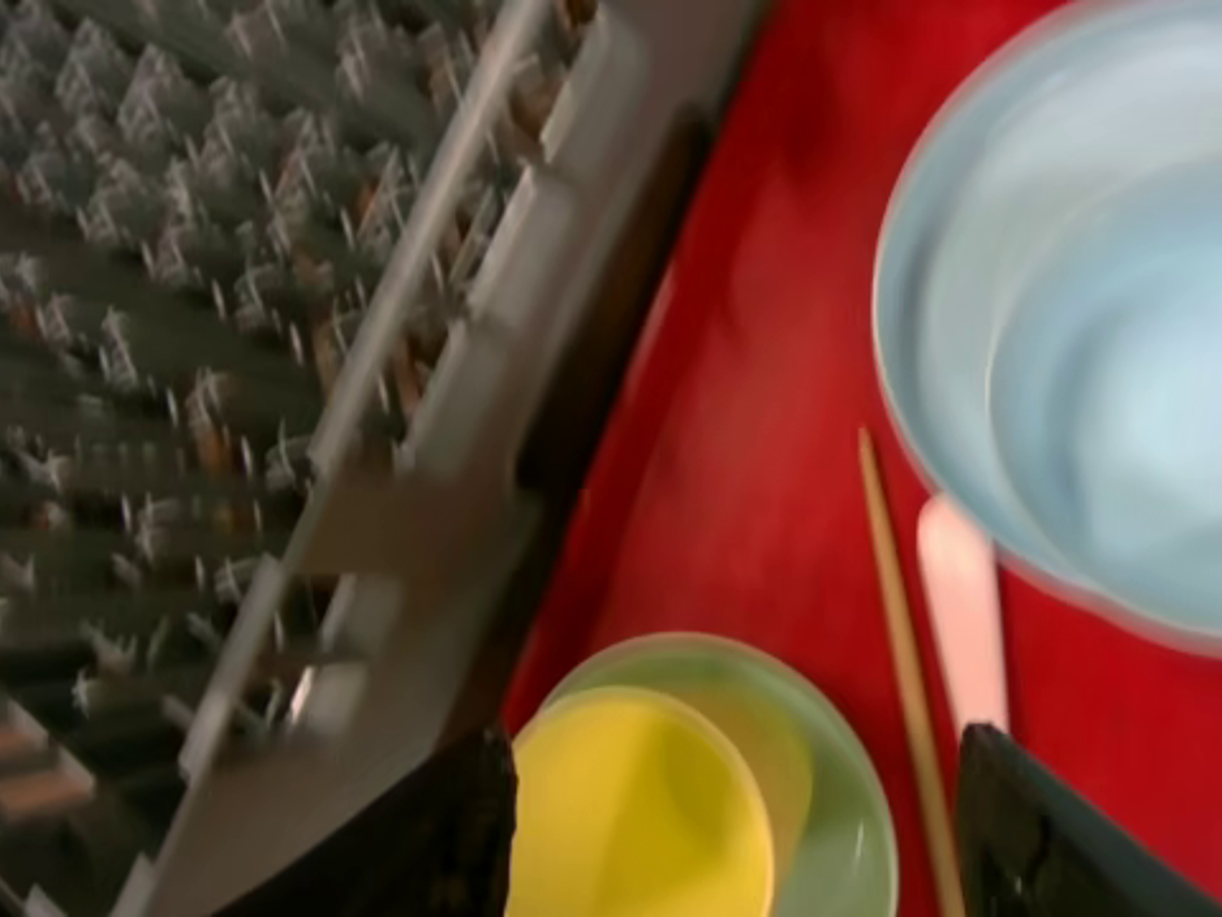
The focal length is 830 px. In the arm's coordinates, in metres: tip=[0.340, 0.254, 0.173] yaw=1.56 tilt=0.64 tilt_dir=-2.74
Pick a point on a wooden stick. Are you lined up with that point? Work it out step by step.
Wooden stick: pixel (889, 574)
Where the gripper would land if lowered vertically: (893, 645)
Offset right in the picture ≈ 0.000 m
Offset up in the picture ≈ 0.022 m
Picture right, in the arm's axes = (cos(yaw), sin(yaw)) = (cos(1.56), sin(1.56)) = (0.011, 1.000)
Picture up, in the arm's axes = (-sin(yaw), cos(yaw)) = (-1.000, 0.011)
Move = offset right · picture right + offset up · picture up = 0.000 · (0.011, 1.000) + 0.022 · (-1.000, 0.011) = (-0.022, 0.000) m
Goal = tip + move = (0.340, 0.254) + (-0.022, 0.000) = (0.318, 0.254) m
Distance to move = √((-0.022)² + 0.000²) = 0.022 m
Lined up (within 0.02 m)? 0.022 ≥ 0.02, so no
